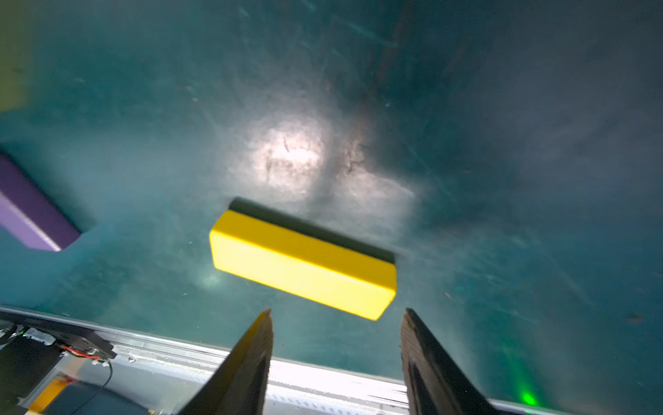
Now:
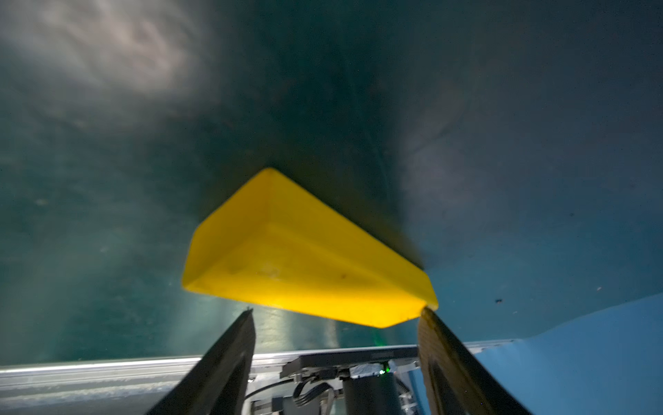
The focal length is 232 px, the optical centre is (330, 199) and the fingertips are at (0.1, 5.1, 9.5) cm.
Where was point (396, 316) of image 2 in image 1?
[378, 306]
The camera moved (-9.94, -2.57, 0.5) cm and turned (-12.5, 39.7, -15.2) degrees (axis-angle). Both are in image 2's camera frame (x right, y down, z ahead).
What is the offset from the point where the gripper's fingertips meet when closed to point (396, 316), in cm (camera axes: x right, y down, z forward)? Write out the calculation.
Match in image 1: (378, 306)
Lens distortion: small
Corrected for the turn = (378, 306) rotated by (12.5, -39.7, 15.2) degrees = (184, 245)
Shift in x = 184 - 396 = -212 px
Pixels from centre = 184 - 330 = -146 px
Depth = (focal length · move right - pixels from centre · move ahead) / shift = (232 · (-9.94) - (-146) · 0.5) / (-212) = (-2306.08 - (-73)) / (-212) = -2233.08 / (-212) = 10.5 cm
Right of the camera ≈ 3.0 cm
Down from the camera ≈ 5.0 cm
From the fingertips = (right, down, depth) - fingertips = (3.0, 5.0, 10.5) - (0.1, 5.1, 9.5) = (2.9, -0.1, 1.0) cm
Between the fingers? maybe
